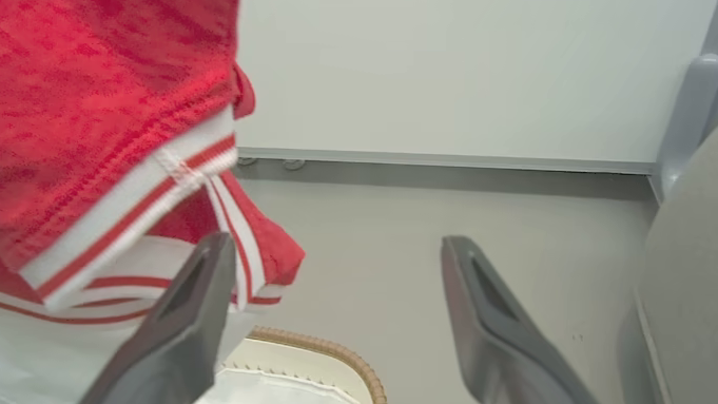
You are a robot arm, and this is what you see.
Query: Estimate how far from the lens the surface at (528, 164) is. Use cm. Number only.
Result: 77.0
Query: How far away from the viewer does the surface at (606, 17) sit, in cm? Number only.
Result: 63.0
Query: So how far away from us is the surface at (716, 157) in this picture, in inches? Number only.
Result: 16.3
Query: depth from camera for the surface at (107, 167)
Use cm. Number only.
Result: 12.4
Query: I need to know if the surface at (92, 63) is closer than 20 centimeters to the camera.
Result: yes
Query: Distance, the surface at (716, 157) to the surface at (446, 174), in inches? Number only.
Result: 18.7
